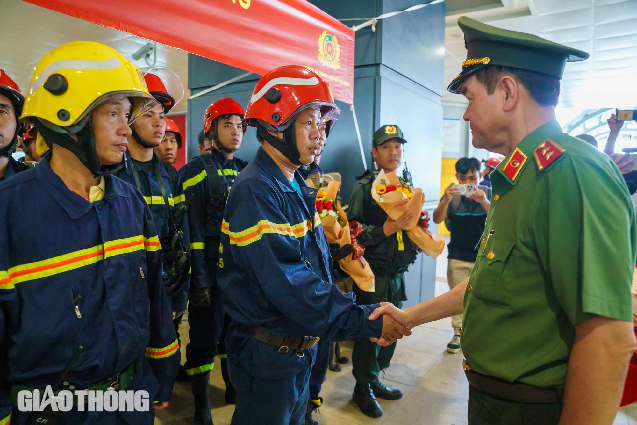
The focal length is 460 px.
Looking at this photo, what's the depth of the bouquet wrapped in brown paper at <344, 237> in centimetres? Format: JSON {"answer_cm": 213.7}
Depth reading at the surface at <603, 201> in centimetres? Format: JSON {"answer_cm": 92.7}
Give an estimate of the distance between the bouquet wrapped in brown paper at <344, 237> and the yellow helmet at <81, 95>. I need it in centimetres. Format: JSON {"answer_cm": 129.1}
Which is nearest the camera out of the black boot at <228, 383> and the green military cap at <511, 51>? Format: JSON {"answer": "green military cap"}
From the camera's point of view, how much farther is the red helmet at <289, 97> than the yellow helmet at <81, 95> in centimetres? Format: JSON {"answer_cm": 35.6}
need distance the green military cap at <511, 51> to the red helmet at <289, 97>
I need it in centimetres. Format: JSON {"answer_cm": 68.6}
